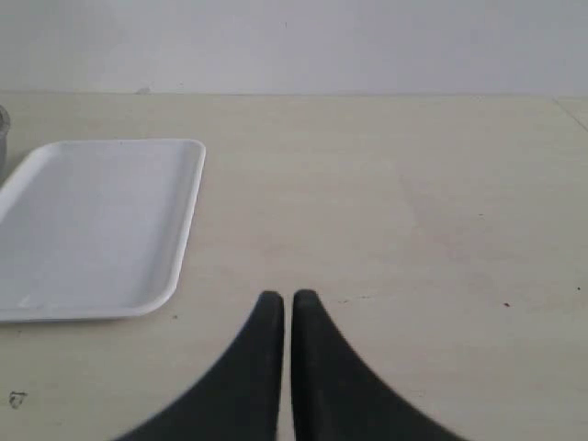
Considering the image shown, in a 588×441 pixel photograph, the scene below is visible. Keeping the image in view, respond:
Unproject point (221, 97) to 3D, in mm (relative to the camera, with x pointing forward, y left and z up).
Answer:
(658, 103, 151)

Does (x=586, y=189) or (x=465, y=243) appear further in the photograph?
(x=586, y=189)

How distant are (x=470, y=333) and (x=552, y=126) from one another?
0.382m

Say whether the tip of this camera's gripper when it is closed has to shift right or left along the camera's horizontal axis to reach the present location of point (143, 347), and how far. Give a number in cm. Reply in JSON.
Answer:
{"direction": "left", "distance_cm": 9.8}

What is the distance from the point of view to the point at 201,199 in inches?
17.41

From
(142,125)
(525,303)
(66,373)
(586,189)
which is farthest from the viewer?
(142,125)

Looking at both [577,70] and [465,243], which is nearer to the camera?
[465,243]

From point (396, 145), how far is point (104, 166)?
1.083ft

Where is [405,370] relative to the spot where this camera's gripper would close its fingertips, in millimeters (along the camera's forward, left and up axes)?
(167, -72, -75)

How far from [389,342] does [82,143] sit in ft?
1.357

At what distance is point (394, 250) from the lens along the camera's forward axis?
0.381m

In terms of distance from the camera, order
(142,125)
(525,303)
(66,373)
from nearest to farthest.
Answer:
1. (66,373)
2. (525,303)
3. (142,125)

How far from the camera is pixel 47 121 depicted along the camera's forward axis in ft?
1.938

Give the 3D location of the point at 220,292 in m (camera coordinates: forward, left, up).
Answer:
(0.342, 0.054, -0.068)

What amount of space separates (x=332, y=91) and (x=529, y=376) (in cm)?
46.8

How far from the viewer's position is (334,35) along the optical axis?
0.607m

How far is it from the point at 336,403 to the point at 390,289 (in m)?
0.286

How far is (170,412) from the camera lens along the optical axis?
0.212ft

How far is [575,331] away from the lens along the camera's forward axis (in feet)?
1.022

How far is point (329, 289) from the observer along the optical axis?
344 mm

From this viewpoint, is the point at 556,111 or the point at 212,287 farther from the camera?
the point at 556,111

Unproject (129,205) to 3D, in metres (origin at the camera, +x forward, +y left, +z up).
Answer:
(0.434, 0.156, -0.003)

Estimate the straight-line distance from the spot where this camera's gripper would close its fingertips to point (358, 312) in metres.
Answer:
0.216

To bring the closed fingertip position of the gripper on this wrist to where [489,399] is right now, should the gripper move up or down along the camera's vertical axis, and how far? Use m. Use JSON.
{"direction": "down", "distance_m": 0.085}

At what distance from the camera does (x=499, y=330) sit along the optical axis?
1.026 ft

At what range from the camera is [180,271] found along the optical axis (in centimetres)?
36.1

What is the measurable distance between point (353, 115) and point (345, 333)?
36.6 centimetres
